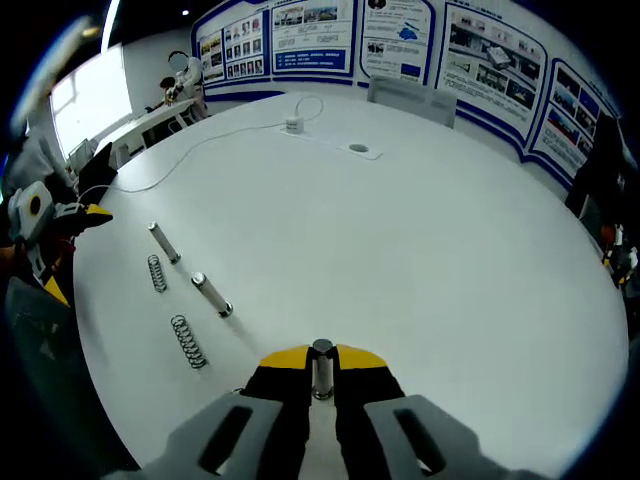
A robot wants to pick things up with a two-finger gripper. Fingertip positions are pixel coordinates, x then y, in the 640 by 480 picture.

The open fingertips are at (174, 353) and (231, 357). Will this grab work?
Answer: No

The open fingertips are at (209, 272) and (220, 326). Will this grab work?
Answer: Yes

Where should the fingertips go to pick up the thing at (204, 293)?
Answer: [[198, 293], [230, 298]]

